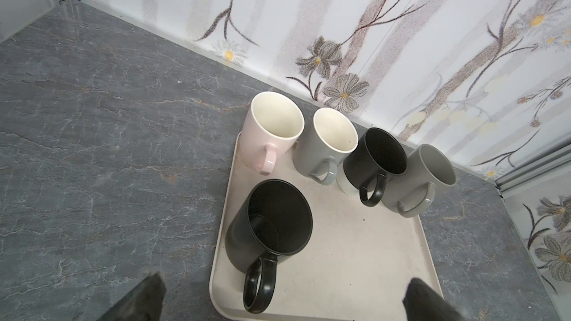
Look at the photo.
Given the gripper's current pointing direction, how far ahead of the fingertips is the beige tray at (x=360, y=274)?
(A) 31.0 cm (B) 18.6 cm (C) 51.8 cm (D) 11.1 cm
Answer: B
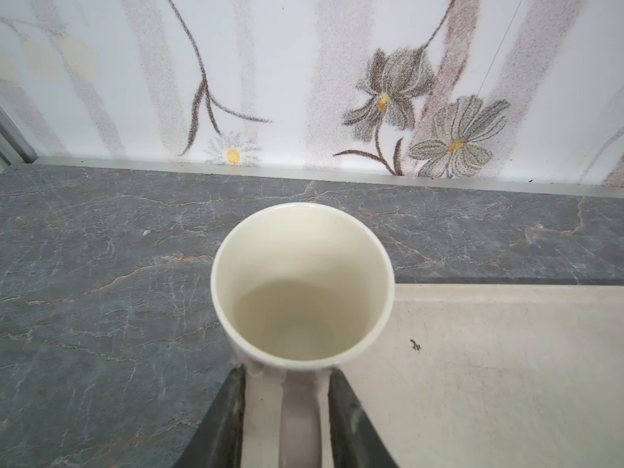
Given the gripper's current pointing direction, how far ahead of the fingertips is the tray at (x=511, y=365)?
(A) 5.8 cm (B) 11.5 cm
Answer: A
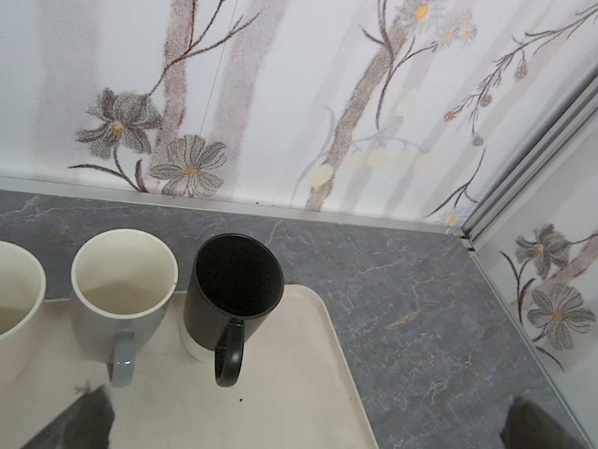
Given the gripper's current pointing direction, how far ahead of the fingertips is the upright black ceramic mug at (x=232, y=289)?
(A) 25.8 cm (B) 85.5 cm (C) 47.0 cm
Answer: A
